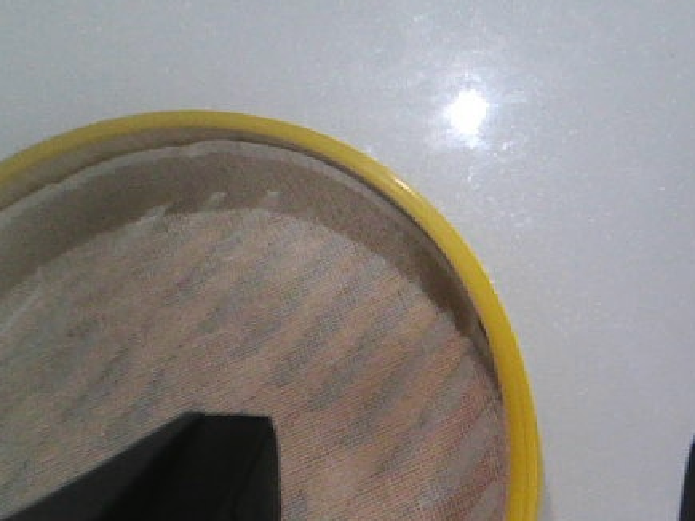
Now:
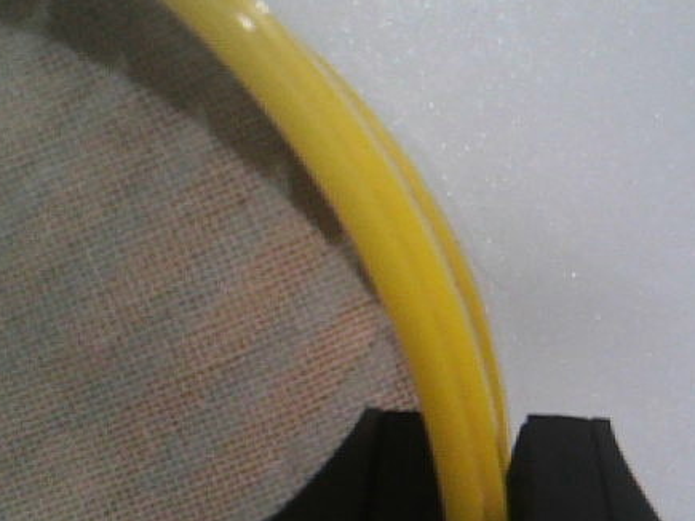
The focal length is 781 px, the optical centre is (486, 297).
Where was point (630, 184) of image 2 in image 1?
[598, 287]
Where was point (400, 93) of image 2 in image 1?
[477, 246]
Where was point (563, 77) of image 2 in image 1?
[560, 236]
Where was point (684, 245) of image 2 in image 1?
[630, 318]
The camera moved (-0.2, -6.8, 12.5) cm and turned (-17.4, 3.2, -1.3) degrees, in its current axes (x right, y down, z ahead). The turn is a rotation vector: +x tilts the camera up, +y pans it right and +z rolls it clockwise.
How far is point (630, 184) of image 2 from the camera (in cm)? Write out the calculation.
Match in image 1: (598, 287)
Lens distortion: small
With the camera's turn undone = (598, 287) rotated by (17.4, -3.2, 1.3) degrees = (561, 44)
Parallax in y = 44 − 184 = -140 px
Pixels from centre = 44 − 297 = -253 px
Depth = (focal length × move down − pixels from centre × move ahead) / parallax = (781 × (-6.8) − (-253) × 12.5) / (-140) = (-5310.8 − (-3162.5)) / (-140) = -2148.3 / (-140) = 15.3 cm
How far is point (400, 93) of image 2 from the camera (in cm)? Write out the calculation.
Match in image 1: (477, 246)
Lens distortion: small
With the camera's turn undone = (477, 246) rotated by (17.4, -3.2, 1.3) degrees = (435, -6)
Parallax in y = -6 − 93 = -99 px
Pixels from centre = -6 − 297 = -303 px
Depth = (focal length × move down − pixels from centre × move ahead) / parallax = (781 × (-6.8) − (-303) × 12.5) / (-99) = (-5310.8 − (-3787.5)) / (-99) = -1523.3 / (-99) = 15.4 cm
